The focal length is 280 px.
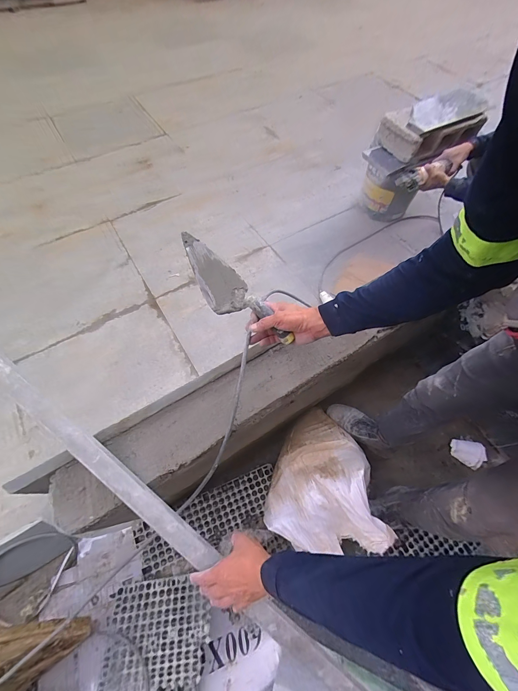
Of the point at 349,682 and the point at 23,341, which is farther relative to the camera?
the point at 23,341

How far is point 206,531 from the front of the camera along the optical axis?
0.976 m

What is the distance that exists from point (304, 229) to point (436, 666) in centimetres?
157.6

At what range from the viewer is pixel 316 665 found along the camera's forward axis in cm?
56.9

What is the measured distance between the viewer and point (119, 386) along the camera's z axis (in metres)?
1.089

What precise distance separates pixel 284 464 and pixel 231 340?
1.693ft

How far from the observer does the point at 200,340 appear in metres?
1.187

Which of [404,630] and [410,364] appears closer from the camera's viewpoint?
[404,630]

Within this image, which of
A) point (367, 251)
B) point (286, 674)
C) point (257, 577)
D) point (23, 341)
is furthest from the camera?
point (367, 251)

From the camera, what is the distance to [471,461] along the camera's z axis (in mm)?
1131

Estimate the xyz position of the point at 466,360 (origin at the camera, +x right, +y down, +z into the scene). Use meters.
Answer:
(0.464, 0.033, 0.637)

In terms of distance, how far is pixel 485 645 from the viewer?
185 millimetres

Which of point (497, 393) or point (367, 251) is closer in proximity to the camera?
point (497, 393)

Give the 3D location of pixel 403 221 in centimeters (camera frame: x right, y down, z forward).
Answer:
(79.1, -68.0, 156.0)

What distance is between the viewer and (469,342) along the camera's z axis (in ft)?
3.322

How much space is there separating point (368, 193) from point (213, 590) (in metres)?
1.731

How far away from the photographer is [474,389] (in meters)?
0.610

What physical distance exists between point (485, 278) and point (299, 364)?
0.401 metres

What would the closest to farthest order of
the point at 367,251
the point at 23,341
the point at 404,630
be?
the point at 404,630, the point at 23,341, the point at 367,251

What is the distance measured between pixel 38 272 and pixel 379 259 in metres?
1.686

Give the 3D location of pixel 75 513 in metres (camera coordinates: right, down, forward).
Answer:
(-0.349, 0.319, 0.541)

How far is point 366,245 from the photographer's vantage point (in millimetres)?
1459

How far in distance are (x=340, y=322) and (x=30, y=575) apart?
128.3 centimetres
